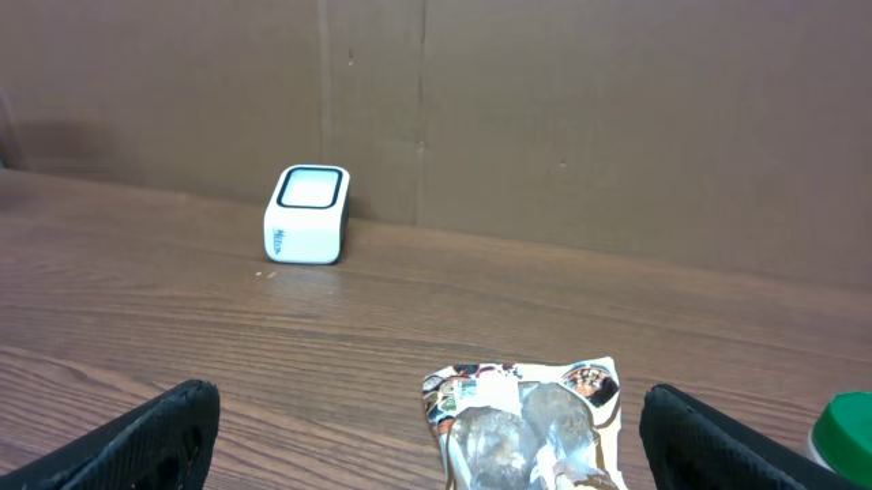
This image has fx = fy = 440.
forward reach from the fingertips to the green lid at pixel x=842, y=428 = 10.3 cm
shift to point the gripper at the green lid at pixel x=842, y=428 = 21.9 cm to the right and 11.7 cm down
